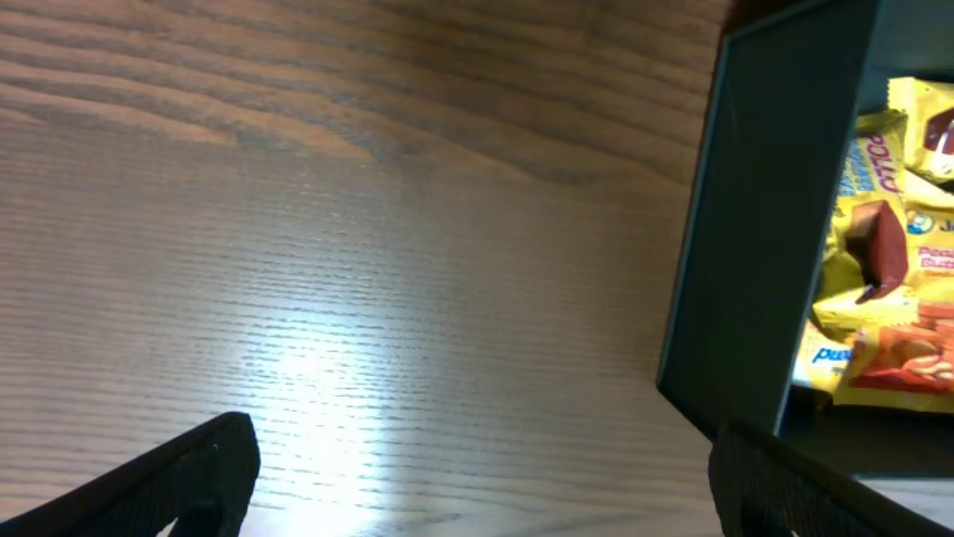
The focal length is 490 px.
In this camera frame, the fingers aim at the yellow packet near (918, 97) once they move up.
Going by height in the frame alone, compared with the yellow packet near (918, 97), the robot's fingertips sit lower.
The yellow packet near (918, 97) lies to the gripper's right.
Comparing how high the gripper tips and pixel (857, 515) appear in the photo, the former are higher.
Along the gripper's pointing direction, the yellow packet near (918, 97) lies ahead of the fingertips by 7.3 inches.
